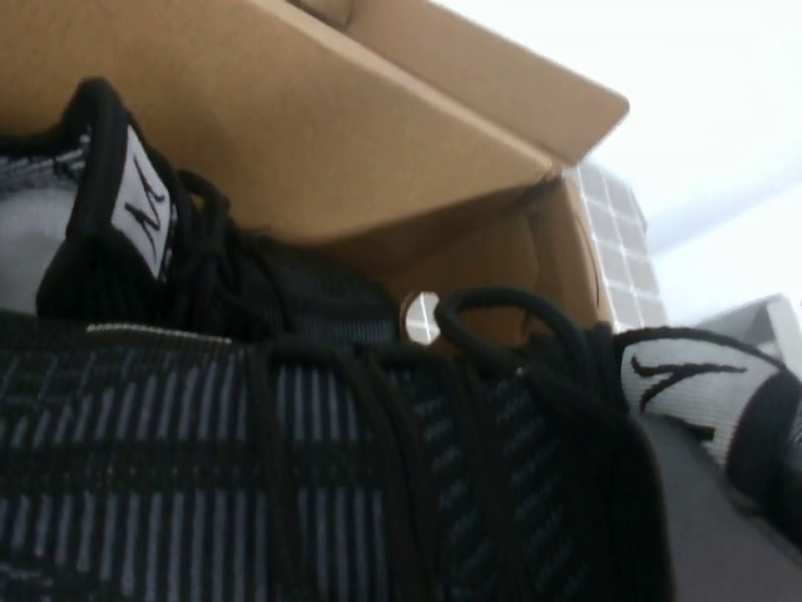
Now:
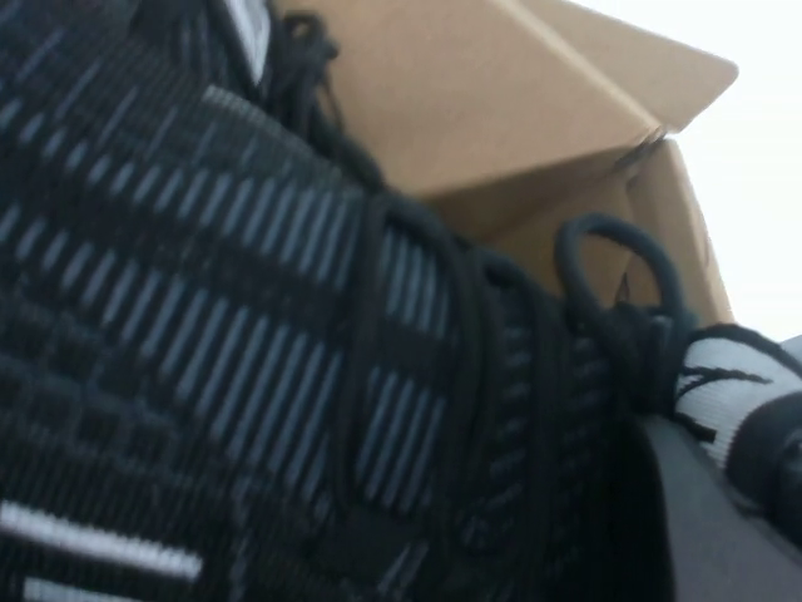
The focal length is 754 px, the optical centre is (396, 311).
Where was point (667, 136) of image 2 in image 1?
[562, 173]
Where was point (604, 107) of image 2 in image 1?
[499, 154]
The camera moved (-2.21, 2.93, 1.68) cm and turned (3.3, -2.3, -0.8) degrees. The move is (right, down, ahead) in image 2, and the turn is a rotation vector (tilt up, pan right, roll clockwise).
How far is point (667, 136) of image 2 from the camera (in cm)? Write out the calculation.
Same point in image 1: (562, 173)
Lens distortion: small
Without the rotation = (562, 173) rotated by (-3.3, 2.3, 0.8) degrees = (594, 219)
Disparity in y = 219 - 136 = 83 px
Pixels from centre = 219 - 311 = -92 px
Depth = (focal length · move down - pixels from centre · move ahead) / disparity = (754 · 2.93 - (-92) · 1.68) / 83 = (2209.22 - (-154.56)) / 83 = 2363.78 / 83 = 28.5 cm
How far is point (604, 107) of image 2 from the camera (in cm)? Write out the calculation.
Same point in image 1: (499, 154)
Lens distortion: small
Without the rotation = (499, 154) rotated by (-3.3, 2.3, 0.8) degrees = (531, 200)
Disparity in y = 200 - 107 = 93 px
Pixels from centre = 200 - 311 = -111 px
Depth = (focal length · move down - pixels from centre · move ahead) / disparity = (754 · 2.93 - (-111) · 1.68) / 93 = (2209.22 - (-186.48)) / 93 = 2395.7 / 93 = 25.8 cm
